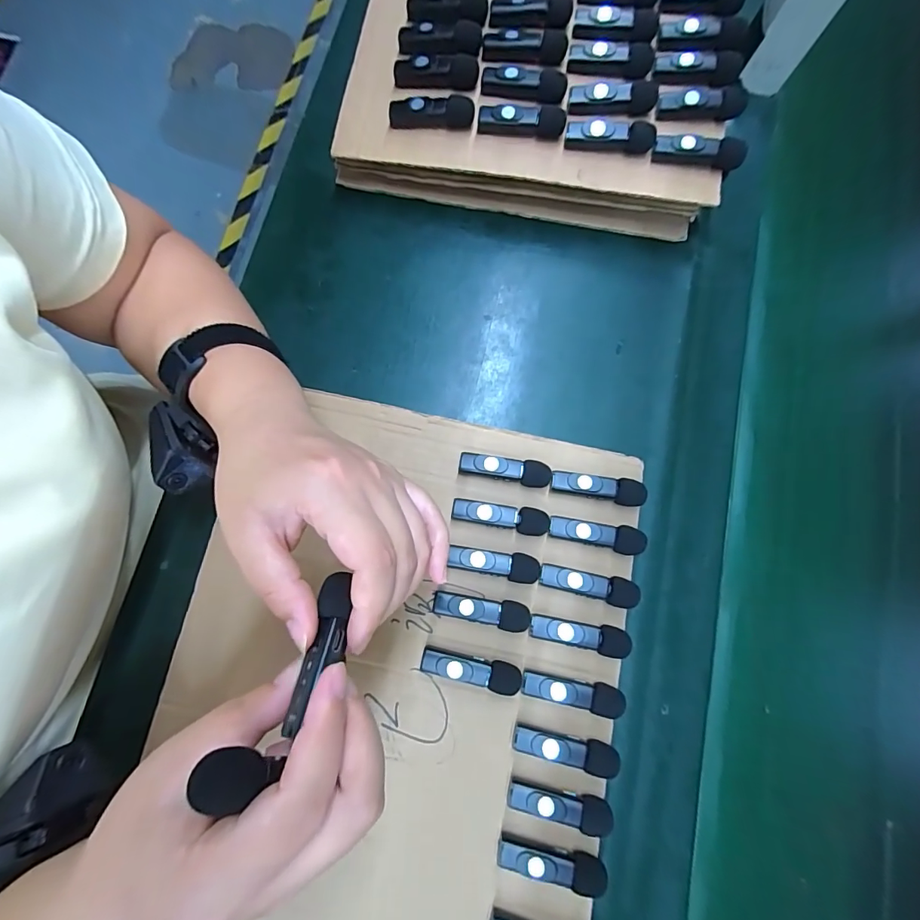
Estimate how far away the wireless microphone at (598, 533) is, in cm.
30.5
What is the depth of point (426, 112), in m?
0.326
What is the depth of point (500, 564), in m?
0.293
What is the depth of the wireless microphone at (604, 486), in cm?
31.3
